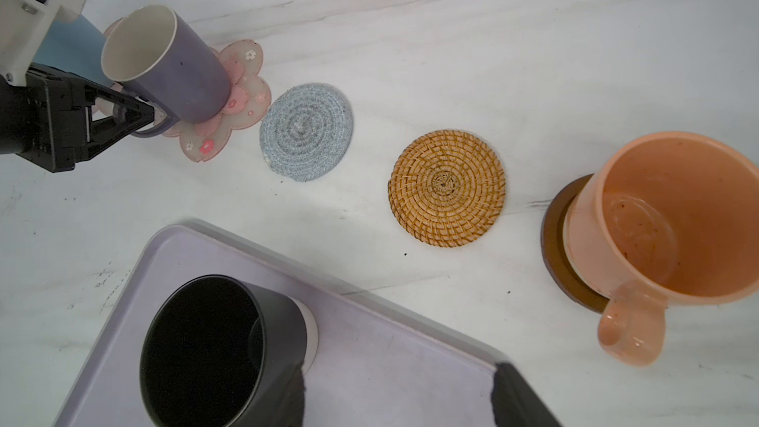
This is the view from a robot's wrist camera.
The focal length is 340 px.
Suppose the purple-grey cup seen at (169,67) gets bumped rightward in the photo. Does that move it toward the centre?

yes

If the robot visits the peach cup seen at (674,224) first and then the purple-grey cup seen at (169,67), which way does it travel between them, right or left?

left

